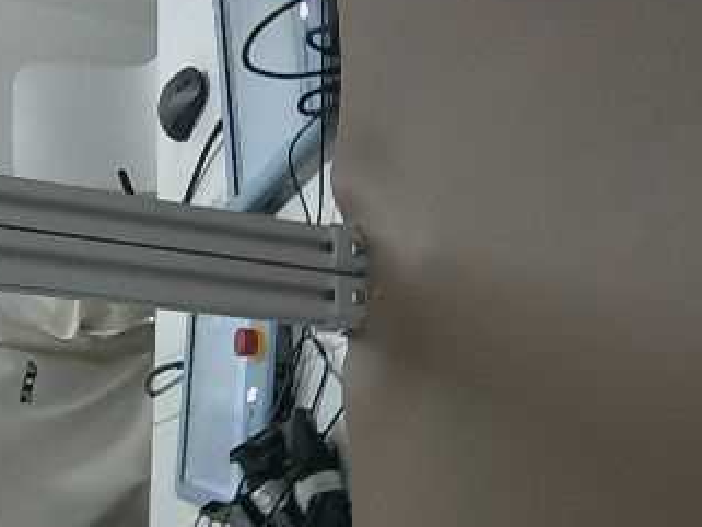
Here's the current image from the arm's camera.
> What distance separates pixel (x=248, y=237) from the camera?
644 millimetres
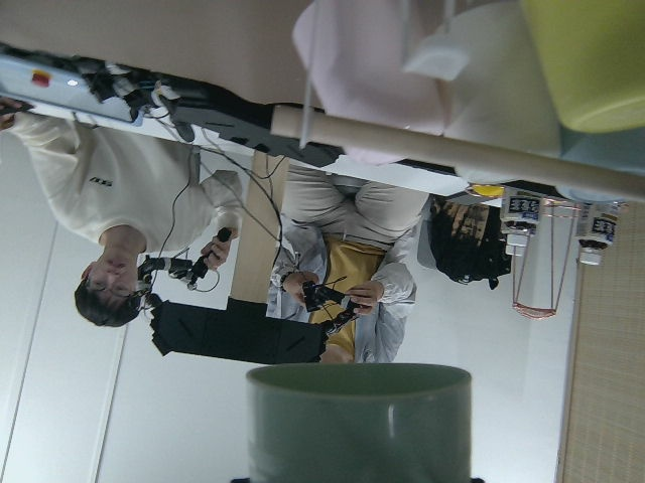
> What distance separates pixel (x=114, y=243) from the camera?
1194 millimetres
